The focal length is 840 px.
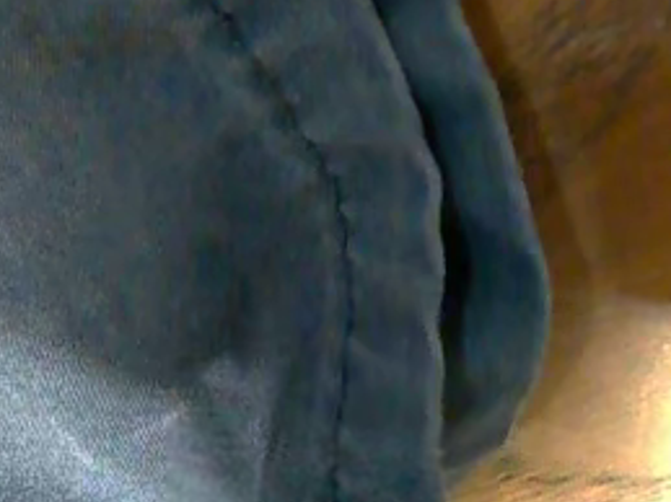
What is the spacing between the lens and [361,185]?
6.5 centimetres

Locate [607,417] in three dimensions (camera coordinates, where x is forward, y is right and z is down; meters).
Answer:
(0.072, 0.023, 0.014)

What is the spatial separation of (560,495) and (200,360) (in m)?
0.037

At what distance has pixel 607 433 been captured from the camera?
7.3 centimetres

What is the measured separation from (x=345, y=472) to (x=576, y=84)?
0.121ft

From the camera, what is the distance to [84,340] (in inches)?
3.30

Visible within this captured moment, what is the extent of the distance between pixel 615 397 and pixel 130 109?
0.155 ft

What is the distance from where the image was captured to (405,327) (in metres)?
0.067

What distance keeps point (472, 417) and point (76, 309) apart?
0.040 metres

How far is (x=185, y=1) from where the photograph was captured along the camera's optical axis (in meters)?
0.064

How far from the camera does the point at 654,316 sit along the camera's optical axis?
65 mm

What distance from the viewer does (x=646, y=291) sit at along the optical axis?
0.064 meters

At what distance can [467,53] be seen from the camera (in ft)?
0.190

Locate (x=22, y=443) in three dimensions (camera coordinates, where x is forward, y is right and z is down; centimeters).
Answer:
(9.5, -3.6, 2.2)

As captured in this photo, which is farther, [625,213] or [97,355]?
[97,355]

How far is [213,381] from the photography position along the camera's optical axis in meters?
0.082

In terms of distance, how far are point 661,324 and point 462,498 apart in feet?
0.093

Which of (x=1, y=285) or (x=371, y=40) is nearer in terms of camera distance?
(x=371, y=40)

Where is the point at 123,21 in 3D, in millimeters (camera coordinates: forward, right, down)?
(66, -16, -18)

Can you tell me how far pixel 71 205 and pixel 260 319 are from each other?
0.020 meters
